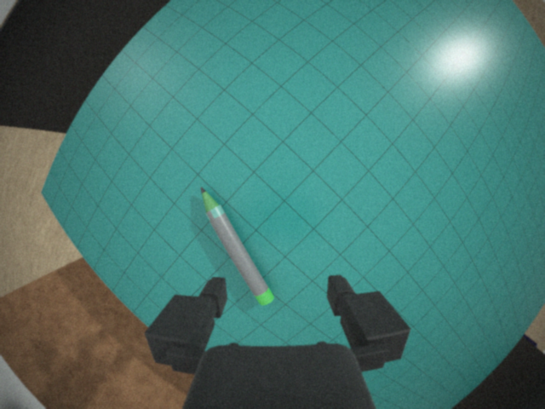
pixel (397,403) horizontal side vs hand = Right.
pixel (441,89) fingertip range = 30 centimetres.
end effector centering move for pixel (181,197) = 10 centimetres left, 6 centimetres up.
